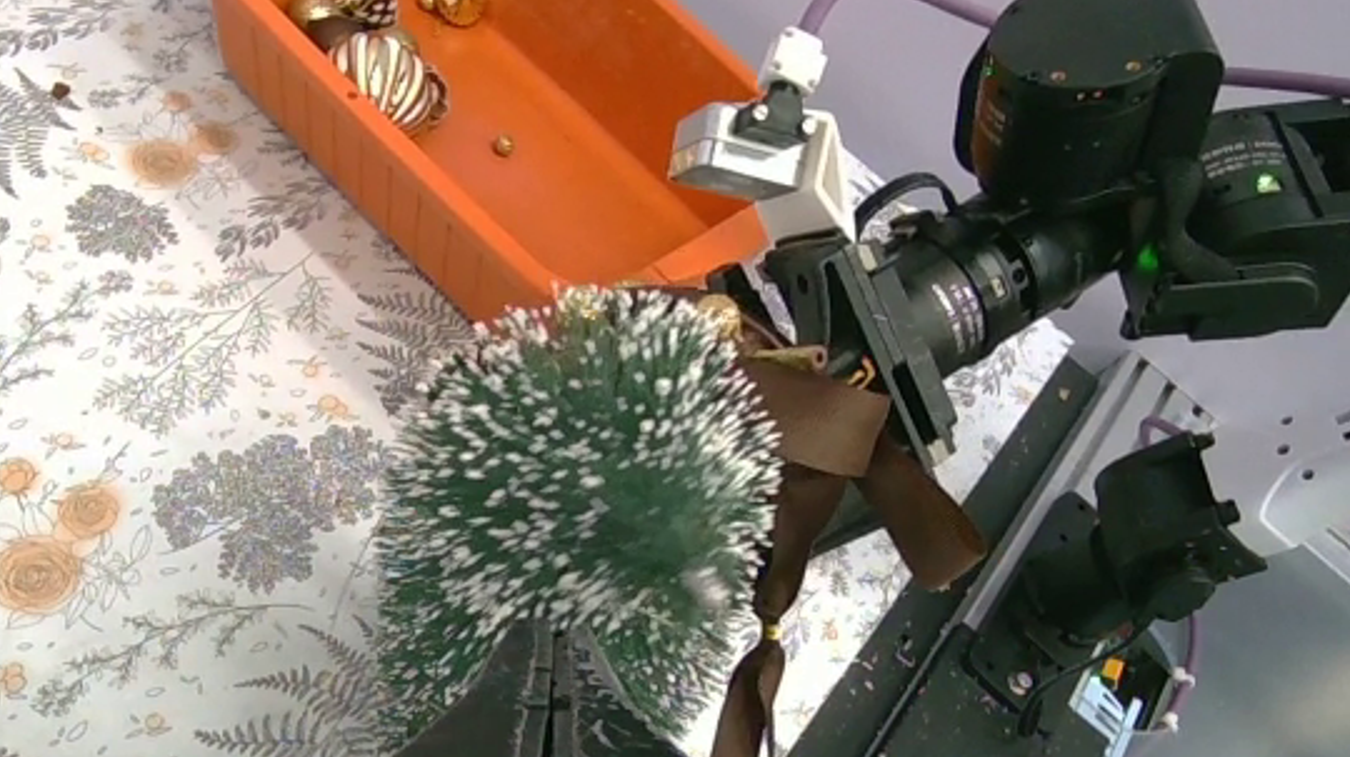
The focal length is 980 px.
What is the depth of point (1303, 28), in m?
0.648
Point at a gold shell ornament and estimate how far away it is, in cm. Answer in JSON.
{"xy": [388, 73], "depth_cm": 59.8}
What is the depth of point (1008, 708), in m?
0.604
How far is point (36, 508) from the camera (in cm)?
47.7
